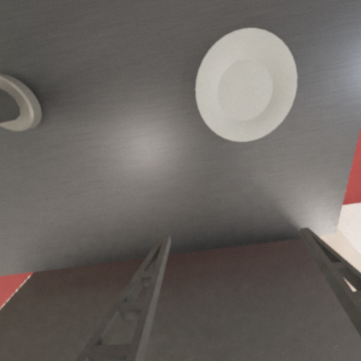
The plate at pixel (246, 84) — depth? around 11.4in
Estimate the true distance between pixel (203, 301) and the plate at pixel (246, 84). around 21.8in
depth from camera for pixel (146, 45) around 11.7in
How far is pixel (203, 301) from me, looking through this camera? around 20.0in
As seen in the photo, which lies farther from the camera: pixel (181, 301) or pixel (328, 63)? pixel (181, 301)
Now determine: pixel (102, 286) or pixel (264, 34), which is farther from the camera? pixel (102, 286)
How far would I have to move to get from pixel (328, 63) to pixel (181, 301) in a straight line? around 25.7in
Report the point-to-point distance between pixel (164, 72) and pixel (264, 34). around 6.5in
